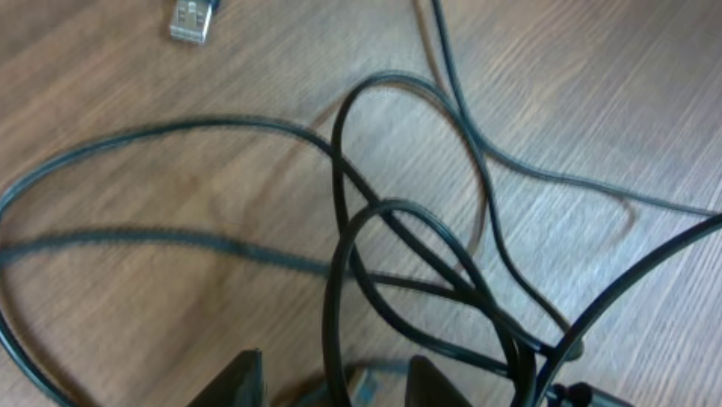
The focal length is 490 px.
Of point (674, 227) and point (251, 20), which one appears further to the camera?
point (674, 227)

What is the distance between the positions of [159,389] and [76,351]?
2.7 cm

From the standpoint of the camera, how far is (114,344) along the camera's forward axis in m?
0.146

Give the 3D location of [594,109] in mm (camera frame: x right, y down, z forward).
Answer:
(121, -49, 259)

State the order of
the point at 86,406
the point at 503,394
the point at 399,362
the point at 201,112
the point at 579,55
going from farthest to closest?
the point at 579,55 → the point at 503,394 → the point at 399,362 → the point at 201,112 → the point at 86,406

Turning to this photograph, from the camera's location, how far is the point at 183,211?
6.31 inches

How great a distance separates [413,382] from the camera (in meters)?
0.087

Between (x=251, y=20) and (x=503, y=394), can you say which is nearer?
(x=251, y=20)

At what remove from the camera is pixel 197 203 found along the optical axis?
16.2 cm

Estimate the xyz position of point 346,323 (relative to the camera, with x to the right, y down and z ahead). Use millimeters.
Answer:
(-6, 44, 182)

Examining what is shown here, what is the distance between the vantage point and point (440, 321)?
7.92 inches

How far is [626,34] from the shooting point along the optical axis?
0.279 metres

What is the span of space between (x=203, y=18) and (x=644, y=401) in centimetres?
27.0

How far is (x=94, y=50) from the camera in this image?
15.3 centimetres

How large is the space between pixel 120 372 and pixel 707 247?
0.312m

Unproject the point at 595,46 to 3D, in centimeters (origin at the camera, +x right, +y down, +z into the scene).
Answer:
(12.5, -8.4, 26.6)

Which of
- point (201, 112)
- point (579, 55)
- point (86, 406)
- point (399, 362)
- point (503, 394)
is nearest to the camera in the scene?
point (86, 406)

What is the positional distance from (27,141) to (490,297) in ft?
0.580

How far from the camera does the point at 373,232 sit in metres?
0.192

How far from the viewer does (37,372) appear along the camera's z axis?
135 mm

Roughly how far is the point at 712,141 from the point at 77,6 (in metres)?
0.342

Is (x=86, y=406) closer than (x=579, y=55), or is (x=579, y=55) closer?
(x=86, y=406)

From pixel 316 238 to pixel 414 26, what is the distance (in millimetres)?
102
